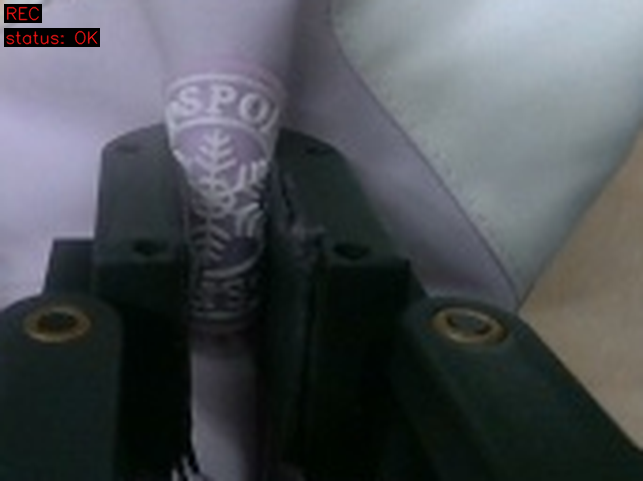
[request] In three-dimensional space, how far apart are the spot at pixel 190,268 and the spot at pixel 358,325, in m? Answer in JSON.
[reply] {"value_m": 0.018}
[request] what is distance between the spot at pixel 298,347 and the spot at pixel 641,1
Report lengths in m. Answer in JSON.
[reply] {"value_m": 0.071}
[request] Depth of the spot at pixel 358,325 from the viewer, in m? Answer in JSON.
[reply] {"value_m": 0.078}
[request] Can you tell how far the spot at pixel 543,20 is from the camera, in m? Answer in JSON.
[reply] {"value_m": 0.118}
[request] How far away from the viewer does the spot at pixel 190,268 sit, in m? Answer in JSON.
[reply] {"value_m": 0.084}
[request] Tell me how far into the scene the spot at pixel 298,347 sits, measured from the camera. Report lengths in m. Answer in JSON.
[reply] {"value_m": 0.080}
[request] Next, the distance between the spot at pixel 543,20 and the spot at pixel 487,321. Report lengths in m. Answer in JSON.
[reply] {"value_m": 0.058}
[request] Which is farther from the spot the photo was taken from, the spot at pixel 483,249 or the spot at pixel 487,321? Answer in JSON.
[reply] {"value": "spot at pixel 483,249"}
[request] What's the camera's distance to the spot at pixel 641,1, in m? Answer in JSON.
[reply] {"value_m": 0.117}
